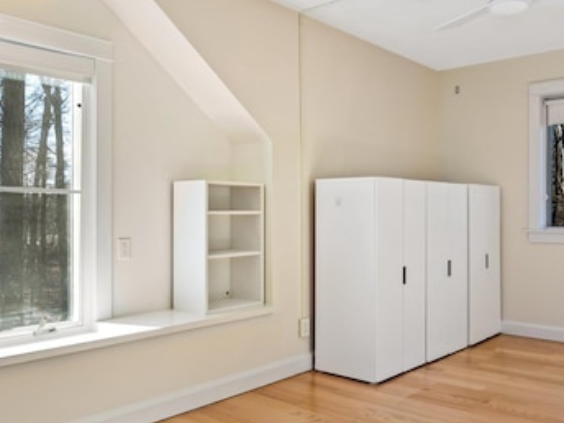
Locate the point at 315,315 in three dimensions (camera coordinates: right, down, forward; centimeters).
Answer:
(25, 75, 403)

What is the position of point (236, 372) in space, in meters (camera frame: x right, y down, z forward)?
(-0.27, 1.01, 3.56)

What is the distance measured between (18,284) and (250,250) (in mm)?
1359

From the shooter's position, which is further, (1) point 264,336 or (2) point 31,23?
(1) point 264,336

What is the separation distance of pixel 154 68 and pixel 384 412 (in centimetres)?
242

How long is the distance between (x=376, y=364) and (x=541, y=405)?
105 cm

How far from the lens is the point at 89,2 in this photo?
3.24 metres

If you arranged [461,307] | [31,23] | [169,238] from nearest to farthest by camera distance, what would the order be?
[31,23], [169,238], [461,307]

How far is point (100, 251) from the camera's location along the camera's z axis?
3236 mm

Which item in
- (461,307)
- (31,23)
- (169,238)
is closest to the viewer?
(31,23)

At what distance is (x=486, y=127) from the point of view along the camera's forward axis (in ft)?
16.6

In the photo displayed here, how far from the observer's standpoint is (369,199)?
144 inches

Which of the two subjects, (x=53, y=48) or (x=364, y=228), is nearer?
(x=53, y=48)

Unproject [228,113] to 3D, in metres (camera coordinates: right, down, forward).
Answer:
(-0.33, -0.62, 3.70)

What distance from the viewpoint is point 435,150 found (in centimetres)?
540

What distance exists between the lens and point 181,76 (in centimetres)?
357

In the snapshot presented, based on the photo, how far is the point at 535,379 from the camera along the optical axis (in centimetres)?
358

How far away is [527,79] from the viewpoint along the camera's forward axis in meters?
4.75

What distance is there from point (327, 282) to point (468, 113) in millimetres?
2388

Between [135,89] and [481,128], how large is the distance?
3.18 m

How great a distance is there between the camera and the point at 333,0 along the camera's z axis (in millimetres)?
3767

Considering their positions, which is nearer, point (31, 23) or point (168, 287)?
point (31, 23)

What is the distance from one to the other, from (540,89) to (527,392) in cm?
268
